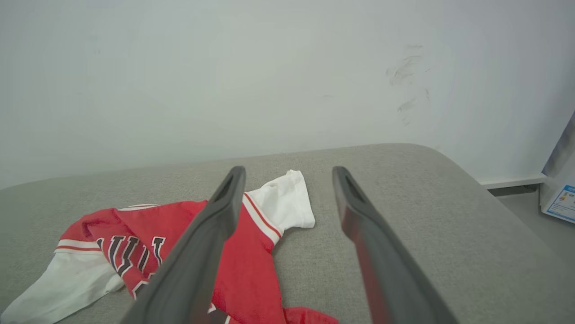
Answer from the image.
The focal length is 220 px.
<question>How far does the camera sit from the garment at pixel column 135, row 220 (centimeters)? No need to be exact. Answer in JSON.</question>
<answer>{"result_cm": 26}</answer>
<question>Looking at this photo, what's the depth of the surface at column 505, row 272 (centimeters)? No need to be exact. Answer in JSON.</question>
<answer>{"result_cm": 22}</answer>
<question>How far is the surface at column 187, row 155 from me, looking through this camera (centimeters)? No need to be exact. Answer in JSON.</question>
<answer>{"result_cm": 66}</answer>
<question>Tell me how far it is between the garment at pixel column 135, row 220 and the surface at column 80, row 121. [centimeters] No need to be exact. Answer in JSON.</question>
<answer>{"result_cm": 56}</answer>
